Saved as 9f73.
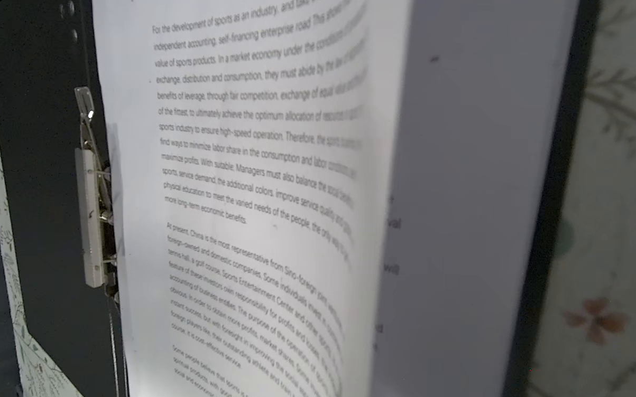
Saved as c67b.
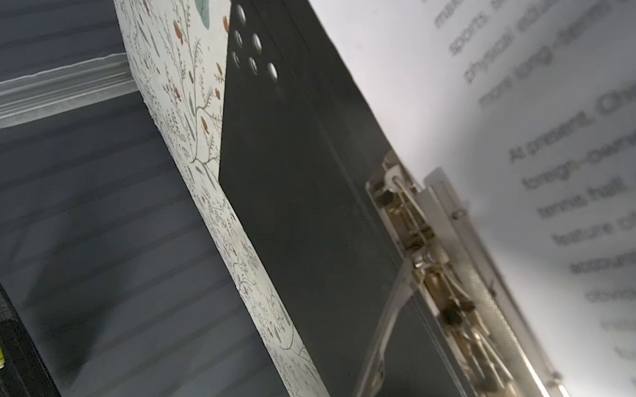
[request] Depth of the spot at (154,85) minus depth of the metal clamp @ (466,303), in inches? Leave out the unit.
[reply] 14.9
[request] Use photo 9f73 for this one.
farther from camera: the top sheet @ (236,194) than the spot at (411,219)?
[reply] yes
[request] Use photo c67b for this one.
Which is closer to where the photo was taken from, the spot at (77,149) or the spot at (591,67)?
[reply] spot at (591,67)
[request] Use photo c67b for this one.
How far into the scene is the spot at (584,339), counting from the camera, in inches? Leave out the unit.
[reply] 3.2
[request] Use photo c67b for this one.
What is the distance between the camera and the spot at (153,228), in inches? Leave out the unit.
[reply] 26.1
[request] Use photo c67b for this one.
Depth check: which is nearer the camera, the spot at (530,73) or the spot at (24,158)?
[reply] spot at (530,73)
